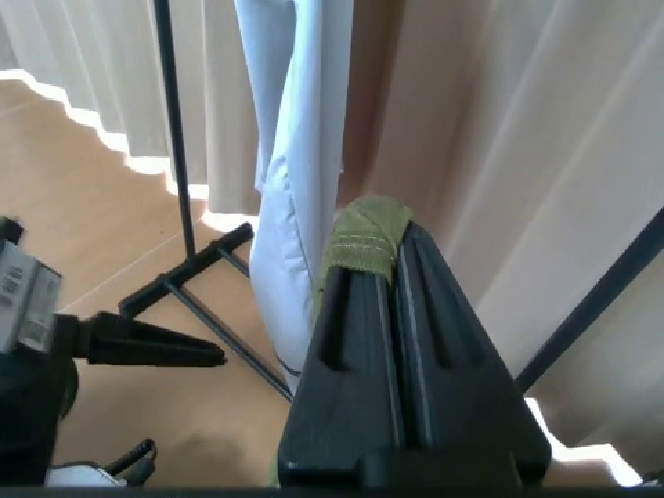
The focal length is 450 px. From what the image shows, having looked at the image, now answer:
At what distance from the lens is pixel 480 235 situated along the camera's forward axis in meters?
0.818

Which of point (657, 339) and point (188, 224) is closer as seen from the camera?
point (657, 339)

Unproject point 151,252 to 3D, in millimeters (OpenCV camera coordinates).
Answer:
(-482, 10, 1230)

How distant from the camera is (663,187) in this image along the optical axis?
573mm

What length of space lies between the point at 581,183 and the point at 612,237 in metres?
0.099

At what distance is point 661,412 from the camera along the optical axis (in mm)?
803

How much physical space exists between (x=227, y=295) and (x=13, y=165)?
844 mm

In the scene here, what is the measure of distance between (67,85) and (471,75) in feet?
4.043

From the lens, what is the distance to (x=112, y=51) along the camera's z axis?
3.562 feet

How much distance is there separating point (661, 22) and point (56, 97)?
1796 mm

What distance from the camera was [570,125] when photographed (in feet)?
1.977

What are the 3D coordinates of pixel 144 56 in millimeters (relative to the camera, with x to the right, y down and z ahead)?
(-426, -440, 1043)

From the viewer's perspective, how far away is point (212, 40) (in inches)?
36.14

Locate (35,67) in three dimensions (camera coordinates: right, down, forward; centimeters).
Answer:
(-91.3, -56.1, 142.0)

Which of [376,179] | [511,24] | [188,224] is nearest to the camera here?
[511,24]

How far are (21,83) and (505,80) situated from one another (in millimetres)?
1768

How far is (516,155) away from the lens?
0.678 meters

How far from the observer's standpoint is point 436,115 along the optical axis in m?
0.718

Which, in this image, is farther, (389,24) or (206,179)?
(206,179)

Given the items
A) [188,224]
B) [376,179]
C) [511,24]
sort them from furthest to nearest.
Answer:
[188,224] > [376,179] > [511,24]

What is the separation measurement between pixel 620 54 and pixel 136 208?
4.019 feet

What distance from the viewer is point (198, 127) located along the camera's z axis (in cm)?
112.0

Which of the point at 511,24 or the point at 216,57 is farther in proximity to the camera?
the point at 216,57
